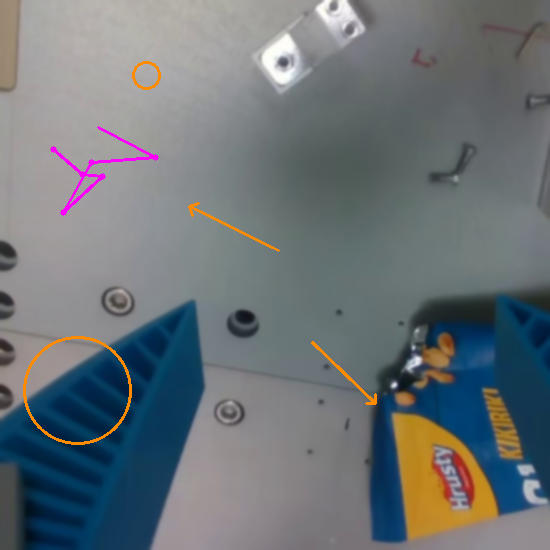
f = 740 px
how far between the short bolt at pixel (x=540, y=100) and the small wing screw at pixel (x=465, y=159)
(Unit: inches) Just about 1.9 inches.
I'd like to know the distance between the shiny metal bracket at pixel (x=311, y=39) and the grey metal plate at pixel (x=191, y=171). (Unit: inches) 3.8 inches
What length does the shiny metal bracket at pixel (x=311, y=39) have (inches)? Estimated 2.1 inches.
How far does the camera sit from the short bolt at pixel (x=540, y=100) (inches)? I'd estimate 14.8 inches.
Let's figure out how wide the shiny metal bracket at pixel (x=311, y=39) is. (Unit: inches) 0.8 inches
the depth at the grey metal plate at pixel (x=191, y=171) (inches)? 15.4 inches, roughly.
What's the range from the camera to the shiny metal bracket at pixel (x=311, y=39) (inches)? 13.6 inches or so.
